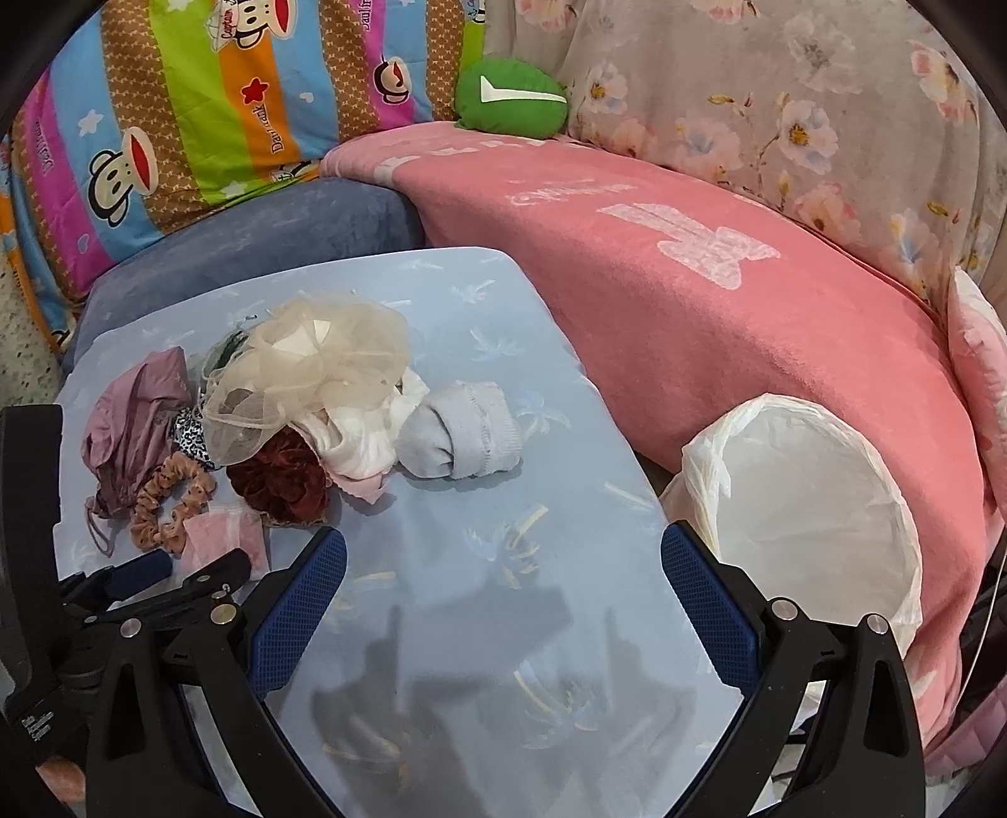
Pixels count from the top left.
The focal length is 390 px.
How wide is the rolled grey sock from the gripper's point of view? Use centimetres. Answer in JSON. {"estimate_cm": 6.7}
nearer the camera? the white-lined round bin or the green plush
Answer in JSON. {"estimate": "white-lined round bin"}
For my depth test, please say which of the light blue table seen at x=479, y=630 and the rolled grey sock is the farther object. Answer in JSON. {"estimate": "rolled grey sock"}
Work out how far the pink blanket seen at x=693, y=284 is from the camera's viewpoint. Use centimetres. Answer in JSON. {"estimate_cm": 34.4}
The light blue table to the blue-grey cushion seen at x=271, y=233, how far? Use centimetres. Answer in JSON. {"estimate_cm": 69.0}
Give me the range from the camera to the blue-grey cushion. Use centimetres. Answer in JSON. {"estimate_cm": 53.3}
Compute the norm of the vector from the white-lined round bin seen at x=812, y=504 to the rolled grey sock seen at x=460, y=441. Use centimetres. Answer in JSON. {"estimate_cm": 35.6}
